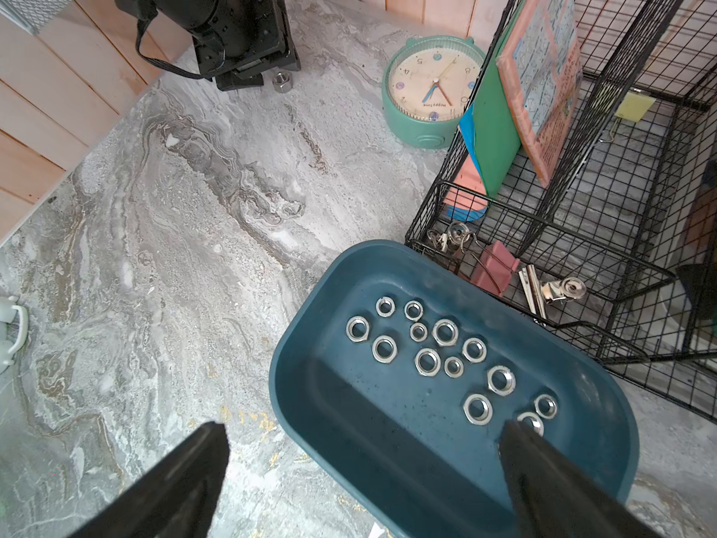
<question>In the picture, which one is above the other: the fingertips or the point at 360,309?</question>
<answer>the point at 360,309</answer>
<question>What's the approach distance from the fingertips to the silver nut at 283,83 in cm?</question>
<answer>41.7 cm</answer>
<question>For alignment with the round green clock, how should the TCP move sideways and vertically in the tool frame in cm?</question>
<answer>right: 7.5 cm, up: 12.0 cm</answer>
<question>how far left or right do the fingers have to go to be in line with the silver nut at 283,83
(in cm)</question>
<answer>left: 12.0 cm</answer>
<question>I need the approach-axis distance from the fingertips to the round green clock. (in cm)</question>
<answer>35.3 cm</answer>
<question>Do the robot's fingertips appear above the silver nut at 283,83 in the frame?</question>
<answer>no</answer>
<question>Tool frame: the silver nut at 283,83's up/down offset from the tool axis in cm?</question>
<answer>up: 11.2 cm</answer>
